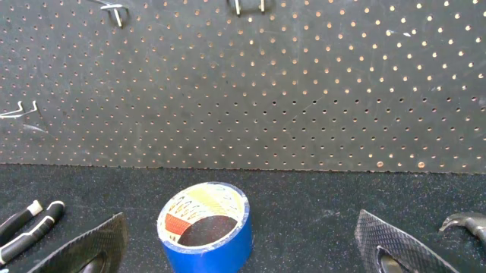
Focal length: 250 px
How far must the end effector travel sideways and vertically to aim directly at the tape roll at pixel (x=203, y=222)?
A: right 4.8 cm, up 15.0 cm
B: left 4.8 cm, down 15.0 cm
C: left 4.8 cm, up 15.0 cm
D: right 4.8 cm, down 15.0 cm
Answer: B: left 4.8 cm, down 15.0 cm
